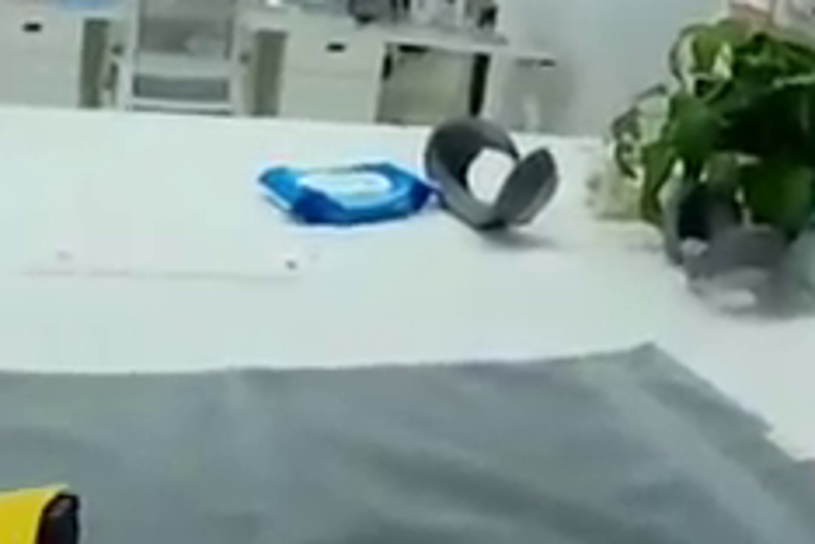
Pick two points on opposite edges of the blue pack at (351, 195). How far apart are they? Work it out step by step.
True size ≈ 18.2 cm
Endpoints: (269, 195), (430, 195)
Size in the image = 430 − 269 = 161 px
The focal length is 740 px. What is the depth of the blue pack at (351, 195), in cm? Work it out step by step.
Depth = focal length × true size / size in the image = 740 × 18.2 / 161 = 83.7 cm
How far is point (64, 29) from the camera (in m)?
2.373
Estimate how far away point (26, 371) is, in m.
0.382
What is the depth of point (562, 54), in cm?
362.1
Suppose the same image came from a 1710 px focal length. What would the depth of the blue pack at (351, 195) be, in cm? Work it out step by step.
Depth = focal length × true size / size in the image = 1710 × 18.2 / 161 = 193.3 cm
